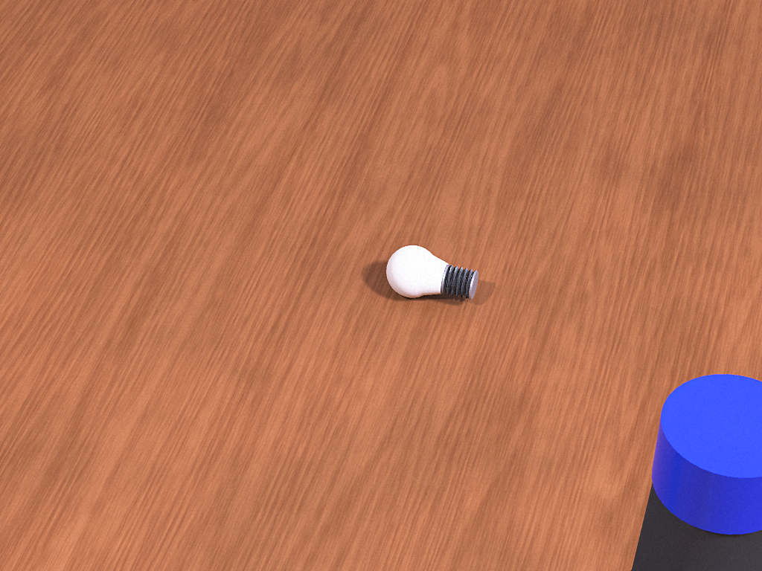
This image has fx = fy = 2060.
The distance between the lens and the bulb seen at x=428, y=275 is 0.784 meters.
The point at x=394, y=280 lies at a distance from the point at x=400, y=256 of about 0.009 meters.
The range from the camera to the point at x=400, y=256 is 0.786 meters.
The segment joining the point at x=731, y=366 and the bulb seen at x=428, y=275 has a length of 0.119 meters.
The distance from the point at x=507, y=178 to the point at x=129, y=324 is 0.176 meters.
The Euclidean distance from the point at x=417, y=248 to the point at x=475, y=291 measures 0.028 meters.
